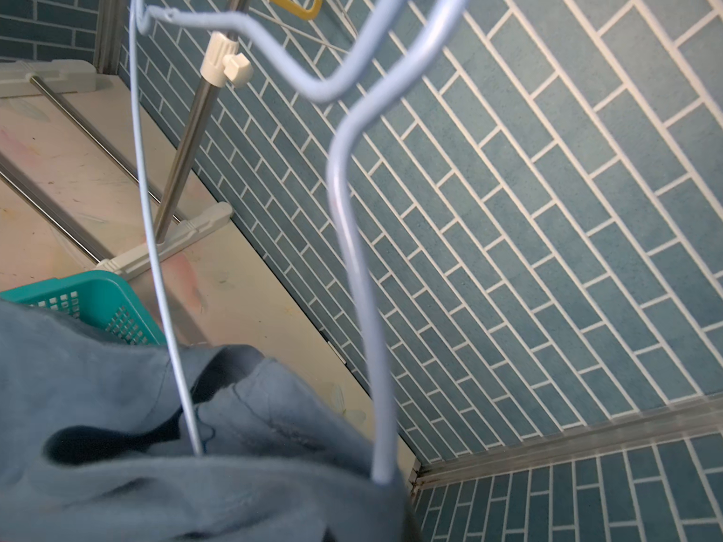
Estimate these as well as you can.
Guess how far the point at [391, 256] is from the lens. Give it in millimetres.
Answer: Its depth is about 613 millimetres.
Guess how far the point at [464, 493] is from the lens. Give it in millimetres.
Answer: Its depth is about 641 millimetres.
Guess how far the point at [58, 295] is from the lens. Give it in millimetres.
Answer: Its depth is about 396 millimetres.
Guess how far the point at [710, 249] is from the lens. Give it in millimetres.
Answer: Its depth is about 392 millimetres.
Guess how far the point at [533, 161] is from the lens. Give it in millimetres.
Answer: Its depth is about 449 millimetres.
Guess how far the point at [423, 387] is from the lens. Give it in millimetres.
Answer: Its depth is about 689 millimetres.
